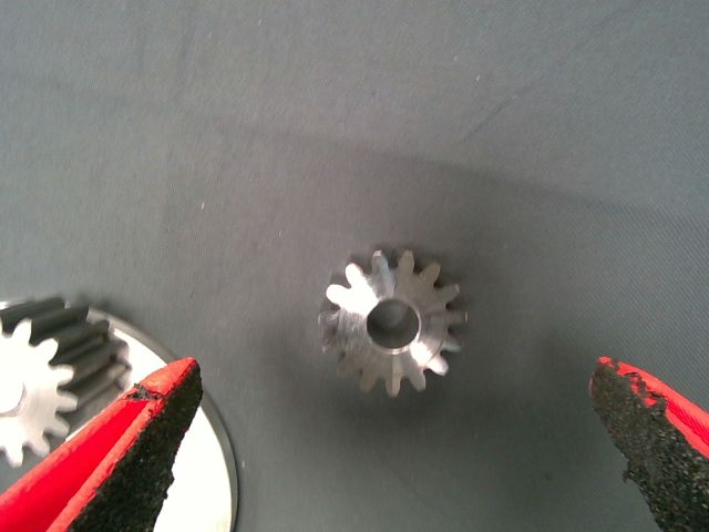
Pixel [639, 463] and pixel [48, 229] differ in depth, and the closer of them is pixel [639, 463].
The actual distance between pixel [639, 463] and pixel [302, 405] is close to 10.4 cm.
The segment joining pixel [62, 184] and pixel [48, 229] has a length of 1.6 cm.
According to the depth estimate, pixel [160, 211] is 14.0 cm from the camera.
